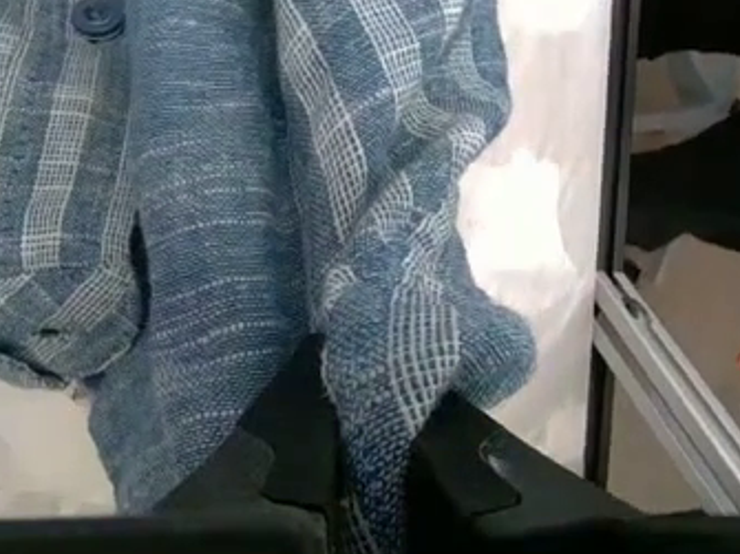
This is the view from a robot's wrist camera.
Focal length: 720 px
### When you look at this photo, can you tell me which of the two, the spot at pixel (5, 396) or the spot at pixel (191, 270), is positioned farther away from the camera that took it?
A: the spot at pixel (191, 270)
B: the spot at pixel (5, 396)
B

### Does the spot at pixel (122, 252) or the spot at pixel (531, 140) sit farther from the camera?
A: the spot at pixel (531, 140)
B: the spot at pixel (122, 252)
A

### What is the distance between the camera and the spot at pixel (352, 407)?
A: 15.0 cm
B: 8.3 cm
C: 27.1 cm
B

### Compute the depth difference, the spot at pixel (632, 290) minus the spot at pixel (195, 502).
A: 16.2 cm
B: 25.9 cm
B

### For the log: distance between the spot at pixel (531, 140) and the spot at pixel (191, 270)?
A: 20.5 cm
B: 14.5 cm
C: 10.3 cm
A

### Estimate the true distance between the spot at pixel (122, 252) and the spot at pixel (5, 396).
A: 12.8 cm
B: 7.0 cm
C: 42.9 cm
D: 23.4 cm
B

